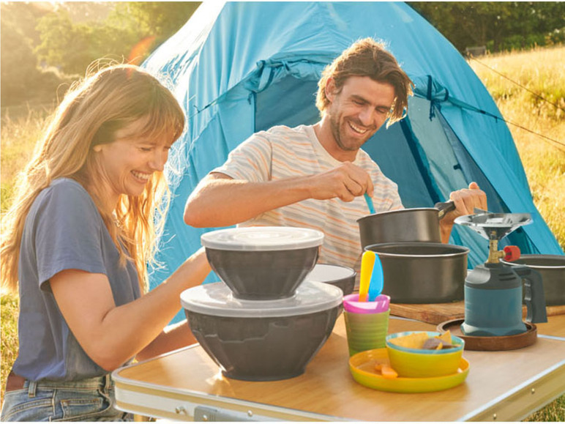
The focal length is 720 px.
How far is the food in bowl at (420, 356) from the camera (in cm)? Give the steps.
Edges: (386, 346), (464, 346)
Physical span ≈ 11.5 cm
Apparent span = 464 − 386 = 78 px
Distance from the camera = focal length × physical span ÷ apparent span = 720 × 11.5 ÷ 78 = 106.2 cm
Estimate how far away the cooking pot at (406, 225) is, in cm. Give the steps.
Edges: (358, 225), (455, 209)
Physical span ≈ 21.2 cm
Apparent span = √((455 − 358)² + (225 − 209)²) = 98 px
Distance from the camera = focal length × physical span ÷ apparent span = 720 × 21.2 ÷ 98 = 155.8 cm
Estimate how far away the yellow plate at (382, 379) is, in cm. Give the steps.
Edges: (348, 365), (466, 378)
Physical span ≈ 17.2 cm
Apparent span = √((466 − 348)² + (378 − 365)²) = 119 px
Distance from the camera = focal length × physical span ÷ apparent span = 720 × 17.2 ÷ 119 = 104.1 cm
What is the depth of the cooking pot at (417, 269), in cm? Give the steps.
Edges: (366, 250), (468, 250)
Physical span ≈ 20.3 cm
Apparent span = 468 − 366 = 102 px
Distance from the camera = focal length × physical span ÷ apparent span = 720 × 20.3 ÷ 102 = 143.3 cm
